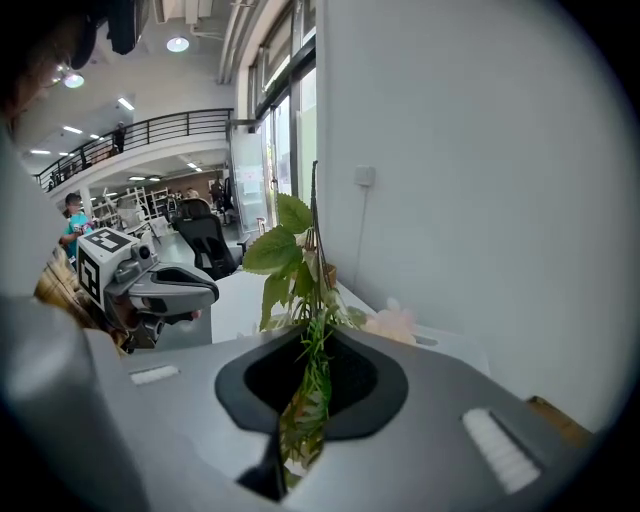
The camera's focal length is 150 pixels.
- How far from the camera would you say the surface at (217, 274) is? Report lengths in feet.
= 4.4
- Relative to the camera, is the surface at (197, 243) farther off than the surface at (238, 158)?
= nope
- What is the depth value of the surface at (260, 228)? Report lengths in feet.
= 6.7
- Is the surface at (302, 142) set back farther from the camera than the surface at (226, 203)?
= nope
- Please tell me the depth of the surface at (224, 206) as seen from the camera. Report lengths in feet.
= 13.6
